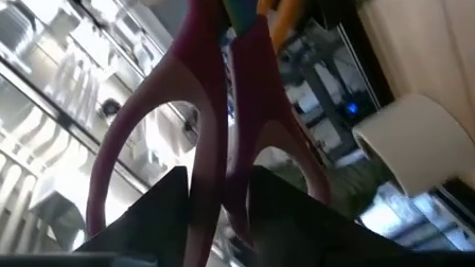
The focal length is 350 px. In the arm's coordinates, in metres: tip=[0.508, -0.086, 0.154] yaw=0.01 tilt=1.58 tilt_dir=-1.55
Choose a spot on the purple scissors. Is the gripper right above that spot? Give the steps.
Purple scissors: at (214, 137)
Where the gripper would land: (280, 143)
Offset right in the image: about -0.017 m
Offset up in the image: about 0.006 m
Image right, in the arm's axes = (cos(yaw), sin(yaw)) = (cos(0.01), sin(0.01)) = (1.000, 0.010)
Image up, in the arm's axes = (-sin(yaw), cos(yaw)) = (-0.010, 1.000)
Move = offset right * image right + offset up * image up = -0.017 * (1.000, 0.010) + 0.006 * (-0.010, 1.000) = (-0.017, 0.006) m
Goal = tip + move = (0.508, -0.086) + (-0.017, 0.006) = (0.491, -0.080) m
Length of the move = sqrt((-0.017)^2 + 0.006^2) = 0.018 m
Lined up (within 0.02 m)? 0.018 < 0.02, so yes
